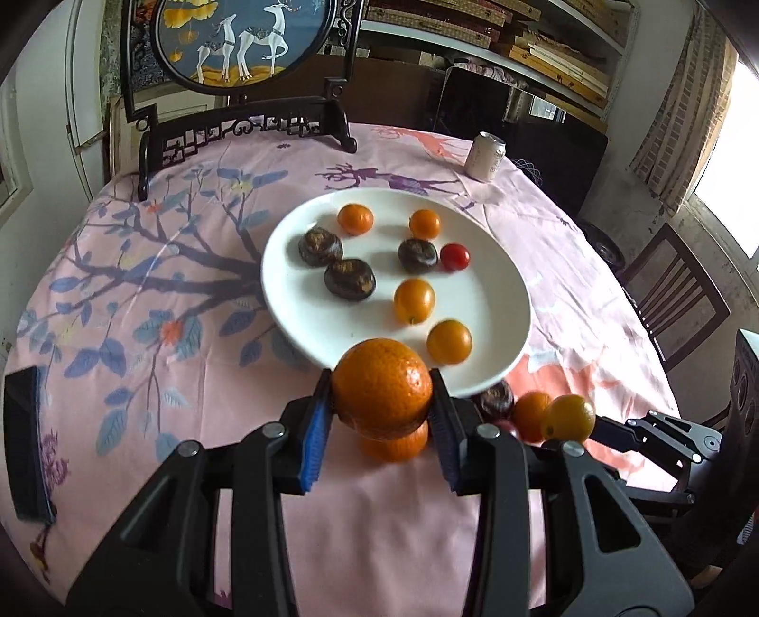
**Compared to the red tomato @ (x=454, y=256), which way vertically is the mandarin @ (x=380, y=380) in the image, down or up? Format: JSON**
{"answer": "down"}

**Can you confirm whether the mandarin is wider than 90 mm? Format: JSON**
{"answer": false}

**The mandarin is the goal; which way does the red tomato @ (x=454, y=256) move relative to the camera: farther or closer? Format: JSON**
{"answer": "closer"}

**From the red tomato @ (x=454, y=256) to the white plate @ (x=488, y=296): what is the 3D move in camera-relative left/right, up/down and forward/back? In millimeters, please. Positive means left and up and forward. Format: JSON**
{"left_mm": -37, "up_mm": -42, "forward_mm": 0}

